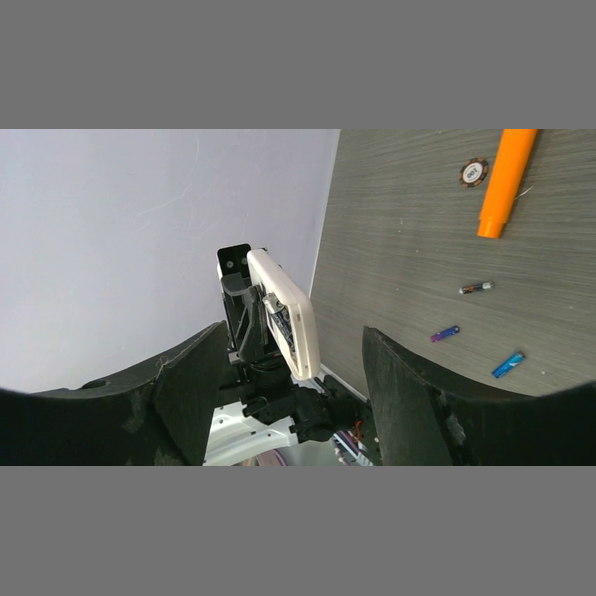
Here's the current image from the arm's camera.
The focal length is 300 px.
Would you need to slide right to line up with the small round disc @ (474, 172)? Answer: yes
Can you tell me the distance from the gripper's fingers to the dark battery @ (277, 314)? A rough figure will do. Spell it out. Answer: three centimetres
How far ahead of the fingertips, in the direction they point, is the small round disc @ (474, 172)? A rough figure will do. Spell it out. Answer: thirty-two centimetres
